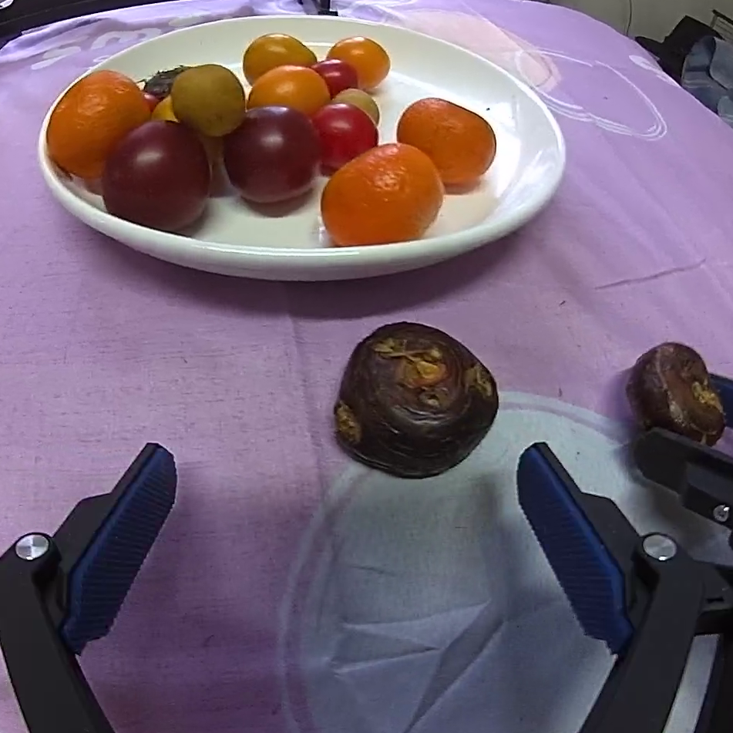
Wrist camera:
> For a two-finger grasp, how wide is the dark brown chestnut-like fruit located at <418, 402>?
4.2 cm
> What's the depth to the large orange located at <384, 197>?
14.6 cm
